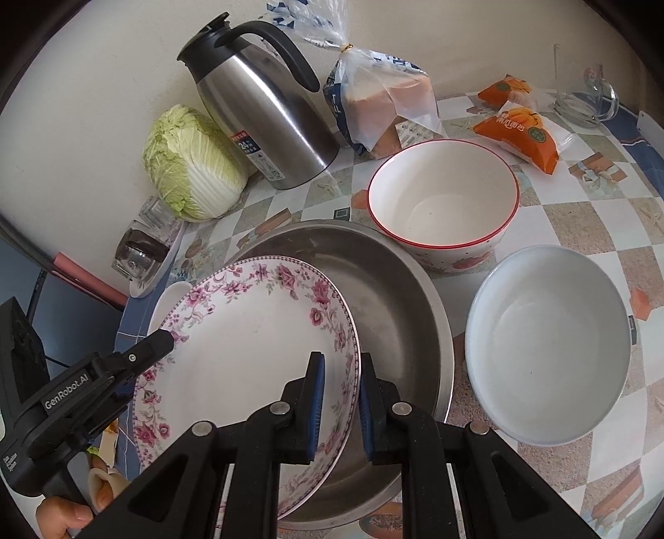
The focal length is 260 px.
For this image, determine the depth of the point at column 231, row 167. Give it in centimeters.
34.7
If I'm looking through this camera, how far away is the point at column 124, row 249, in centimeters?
39.5
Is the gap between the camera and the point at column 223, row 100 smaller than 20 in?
yes
